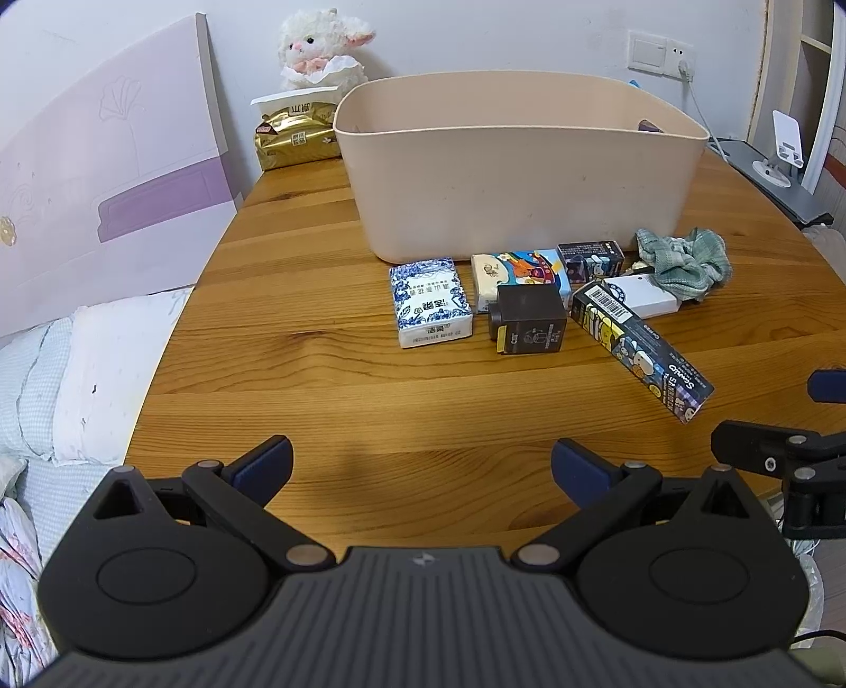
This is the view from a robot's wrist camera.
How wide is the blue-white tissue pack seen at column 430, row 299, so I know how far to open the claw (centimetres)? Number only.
4.7
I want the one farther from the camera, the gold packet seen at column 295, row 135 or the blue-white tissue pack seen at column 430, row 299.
gold packet
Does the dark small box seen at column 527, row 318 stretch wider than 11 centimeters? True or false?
false
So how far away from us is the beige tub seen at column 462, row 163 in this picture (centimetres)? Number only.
23.0
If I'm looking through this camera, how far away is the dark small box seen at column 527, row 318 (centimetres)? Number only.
22.6
